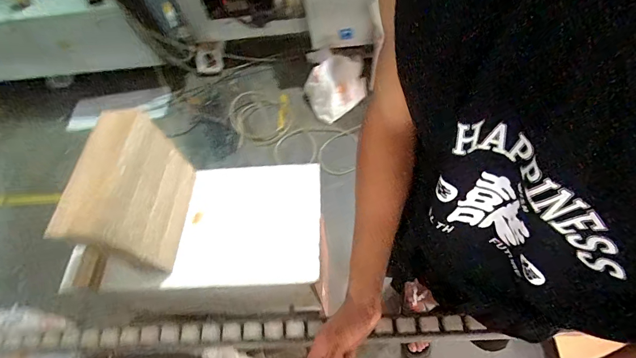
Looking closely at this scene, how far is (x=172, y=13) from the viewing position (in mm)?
2127

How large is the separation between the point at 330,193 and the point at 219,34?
1.26m

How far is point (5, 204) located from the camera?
6.639 ft

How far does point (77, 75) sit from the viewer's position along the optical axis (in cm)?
231.8

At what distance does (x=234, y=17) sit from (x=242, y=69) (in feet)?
1.02

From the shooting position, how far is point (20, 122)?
223.2 cm

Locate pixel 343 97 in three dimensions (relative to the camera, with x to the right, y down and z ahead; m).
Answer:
(0.148, -0.477, 1.998)

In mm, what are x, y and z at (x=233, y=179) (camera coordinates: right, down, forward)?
(-251, 1, 1018)

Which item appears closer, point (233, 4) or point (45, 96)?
point (233, 4)

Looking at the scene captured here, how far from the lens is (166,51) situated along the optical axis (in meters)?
2.06

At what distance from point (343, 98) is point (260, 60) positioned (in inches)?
25.16

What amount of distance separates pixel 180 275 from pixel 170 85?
66.85 inches

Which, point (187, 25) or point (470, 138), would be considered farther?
point (187, 25)

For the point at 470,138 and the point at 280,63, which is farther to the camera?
the point at 280,63

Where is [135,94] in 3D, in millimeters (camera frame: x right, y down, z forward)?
(-1268, -590, 2370)

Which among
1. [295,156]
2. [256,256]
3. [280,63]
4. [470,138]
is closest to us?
[470,138]

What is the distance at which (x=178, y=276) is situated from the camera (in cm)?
86.3

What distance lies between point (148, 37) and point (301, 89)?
100.1cm

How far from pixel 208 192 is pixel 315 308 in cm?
51.2

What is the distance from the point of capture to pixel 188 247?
91.2 centimetres

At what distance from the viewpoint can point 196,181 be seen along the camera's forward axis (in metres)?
1.01

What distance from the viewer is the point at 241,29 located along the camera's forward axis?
84.78 inches

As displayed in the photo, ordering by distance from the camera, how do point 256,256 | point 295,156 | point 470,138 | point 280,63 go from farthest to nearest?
point 280,63 > point 295,156 > point 256,256 > point 470,138
